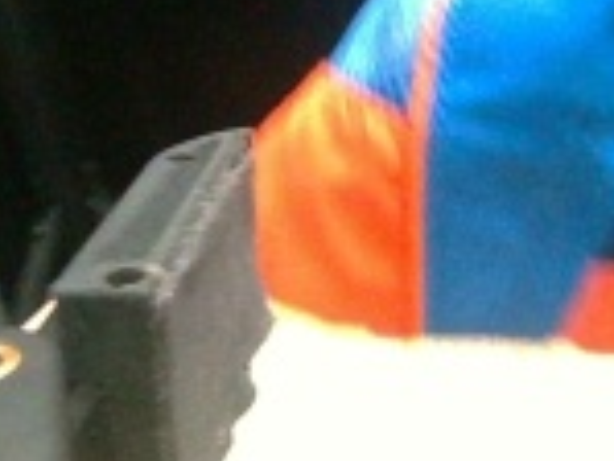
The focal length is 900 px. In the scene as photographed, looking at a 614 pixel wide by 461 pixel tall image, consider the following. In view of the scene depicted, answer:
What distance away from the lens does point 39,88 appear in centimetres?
141.7

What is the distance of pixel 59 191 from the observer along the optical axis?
1524 millimetres

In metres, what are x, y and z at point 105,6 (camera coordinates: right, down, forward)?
(-0.306, -0.347, 1.397)

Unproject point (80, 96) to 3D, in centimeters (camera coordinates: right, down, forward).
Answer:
(-36.9, -22.3, 151.4)

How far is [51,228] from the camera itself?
1570mm

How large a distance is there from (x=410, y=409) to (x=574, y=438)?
0.313 feet

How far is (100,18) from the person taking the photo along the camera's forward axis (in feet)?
4.635

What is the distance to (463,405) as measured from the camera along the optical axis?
51.4 cm

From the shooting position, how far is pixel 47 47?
4.619 ft

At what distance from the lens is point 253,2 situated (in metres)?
1.268

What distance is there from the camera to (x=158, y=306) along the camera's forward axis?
7.2 centimetres

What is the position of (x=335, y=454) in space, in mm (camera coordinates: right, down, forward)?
(17, 122, 498)

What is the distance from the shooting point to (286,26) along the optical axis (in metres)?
1.261
